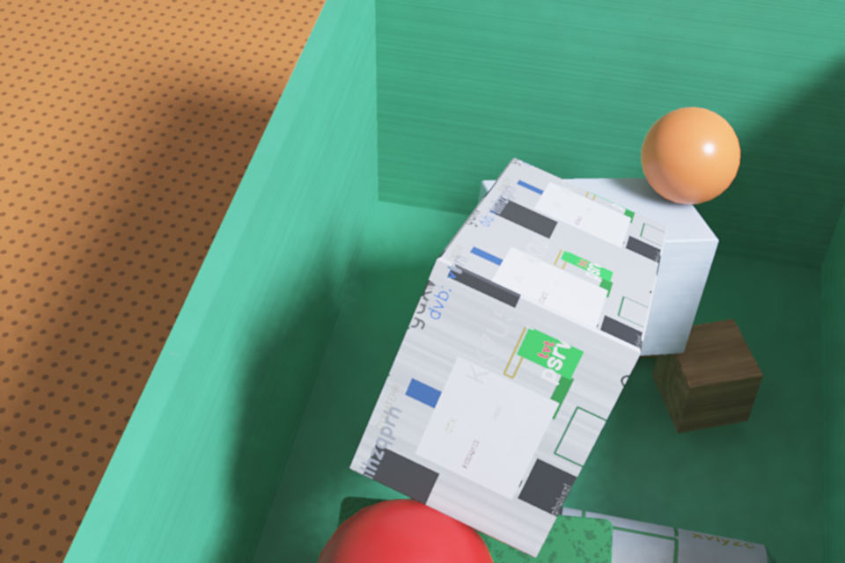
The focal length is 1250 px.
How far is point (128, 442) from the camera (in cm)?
38.2
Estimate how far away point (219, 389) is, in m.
0.45
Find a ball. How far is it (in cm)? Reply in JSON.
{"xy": [690, 156], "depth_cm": 53.4}
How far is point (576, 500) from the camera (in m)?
0.57
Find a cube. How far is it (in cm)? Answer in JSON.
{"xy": [709, 378], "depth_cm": 57.1}
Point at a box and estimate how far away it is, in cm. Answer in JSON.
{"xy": [515, 356], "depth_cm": 38.1}
